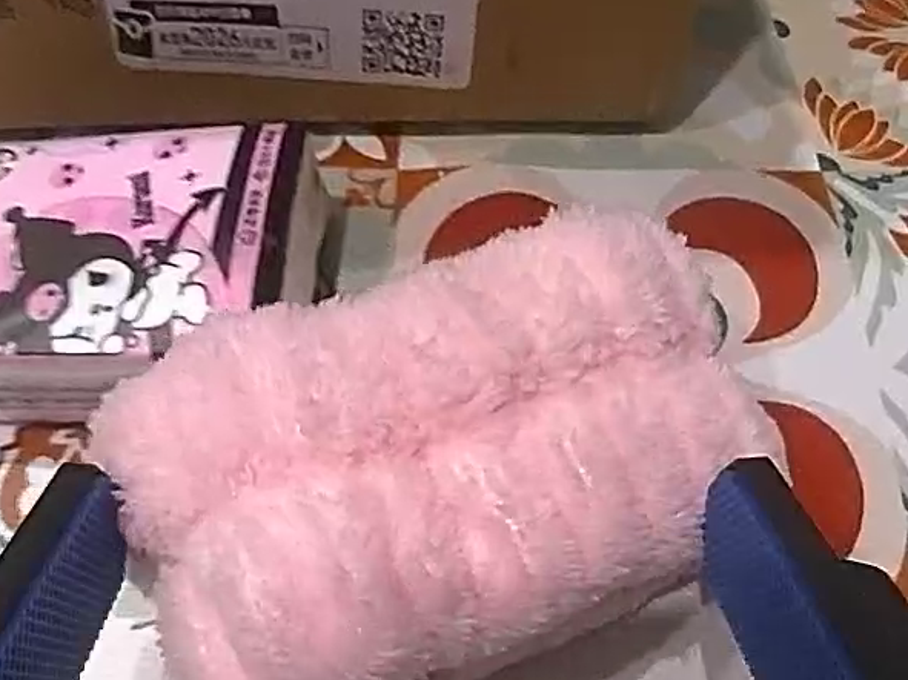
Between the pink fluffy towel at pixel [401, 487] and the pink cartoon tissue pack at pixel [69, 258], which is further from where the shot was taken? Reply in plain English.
As for the pink cartoon tissue pack at pixel [69, 258] and the pink fluffy towel at pixel [401, 487], the farther away is the pink cartoon tissue pack.
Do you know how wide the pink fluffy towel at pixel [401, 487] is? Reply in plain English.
The breadth of the pink fluffy towel at pixel [401, 487] is about 4.9 centimetres.
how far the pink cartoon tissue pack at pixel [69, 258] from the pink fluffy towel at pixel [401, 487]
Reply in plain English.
Taking depth into account, the pink cartoon tissue pack at pixel [69, 258] and the pink fluffy towel at pixel [401, 487] are 7.7 centimetres apart.
